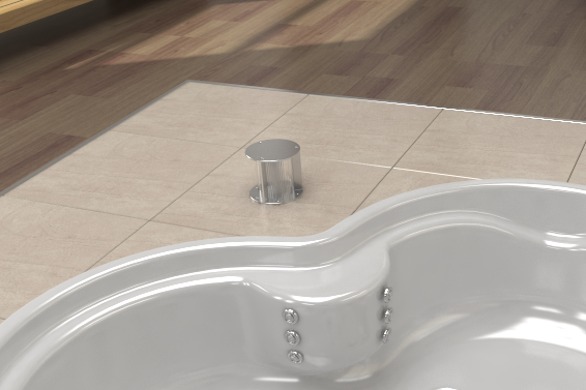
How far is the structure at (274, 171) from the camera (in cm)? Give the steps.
Opposite edges: (274, 138), (274, 204)
Physical size ≈ 18.0 cm
Size in the image = 204 - 138 = 66 px
Focal length ≈ 920 px
Distance = focal length · physical size / size in the image = 920 · 18.0 / 66 = 250.9 cm
